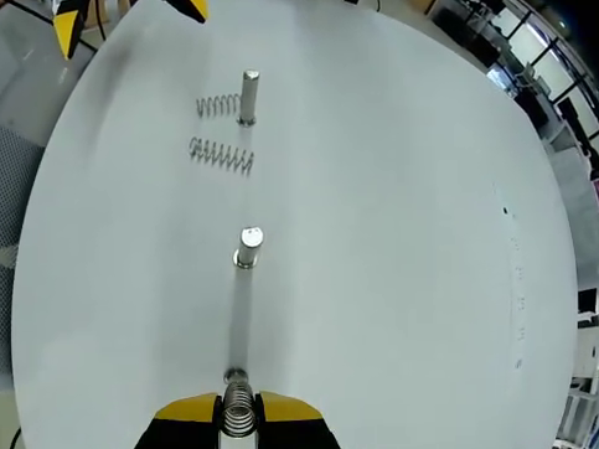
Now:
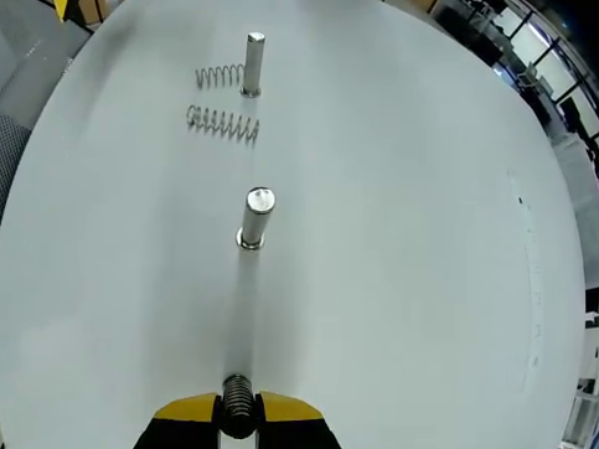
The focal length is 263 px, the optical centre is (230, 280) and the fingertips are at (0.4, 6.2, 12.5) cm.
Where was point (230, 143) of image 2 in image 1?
[227, 172]
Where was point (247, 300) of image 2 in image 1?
[243, 311]
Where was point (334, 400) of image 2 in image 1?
[321, 396]
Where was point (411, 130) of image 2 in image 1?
[396, 149]
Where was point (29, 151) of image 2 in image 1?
[42, 172]
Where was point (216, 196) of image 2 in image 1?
[214, 221]
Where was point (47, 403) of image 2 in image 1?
[65, 403]
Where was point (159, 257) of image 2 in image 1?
[166, 274]
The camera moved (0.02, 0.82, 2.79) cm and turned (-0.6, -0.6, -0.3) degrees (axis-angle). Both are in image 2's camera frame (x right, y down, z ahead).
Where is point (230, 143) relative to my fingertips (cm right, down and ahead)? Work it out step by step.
In image 1: (227, 172)
Lens distortion: too large to triangulate
Estimated depth ≈ 16.6 cm
Right of the camera ≈ 0.0 cm
Down from the camera ≈ -9.5 cm
Offset = (right, down, depth) − fingertips = (0.0, -9.5, 16.6) − (0.4, 6.2, 12.5) = (-0.4, -15.7, 4.1) cm
Between the fingers? no
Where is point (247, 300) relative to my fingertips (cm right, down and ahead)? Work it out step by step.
In image 1: (243, 311)
Lens distortion: small
Corrected for the turn = (243, 311) rotated by (0.6, 0.6, 0.3) degrees = (246, 308)
Shift in y = 308 − 300 = 8 px, too small to triangulate
Estimated depth ≈ 15.2 cm
Right of the camera = (x − centre x) × depth / focal length = (247 − 230) × 15.2 / 263 = 1.0 cm
Down from the camera = (y − centre y) × depth / focal length = (300 − 280) × 15.2 / 263 = 1.2 cm
Offset = (right, down, depth) − fingertips = (1.0, 1.2, 15.2) − (0.4, 6.2, 12.5) = (0.6, -5.0, 2.7) cm
Between the fingers? no
